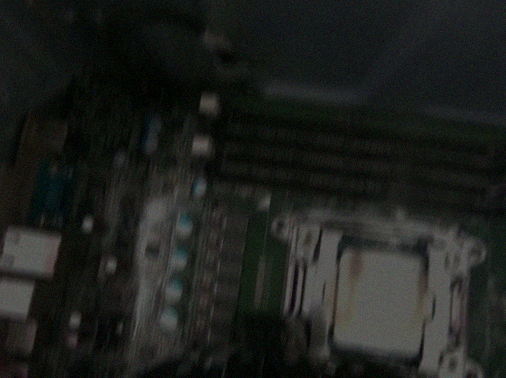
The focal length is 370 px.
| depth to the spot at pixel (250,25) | 0.141 metres |
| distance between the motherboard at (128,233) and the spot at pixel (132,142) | 0.046 metres |
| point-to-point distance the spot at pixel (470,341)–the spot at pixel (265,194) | 0.118 metres |
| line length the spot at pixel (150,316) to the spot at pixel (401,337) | 0.114 metres |
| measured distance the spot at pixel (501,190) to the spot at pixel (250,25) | 0.139 metres |
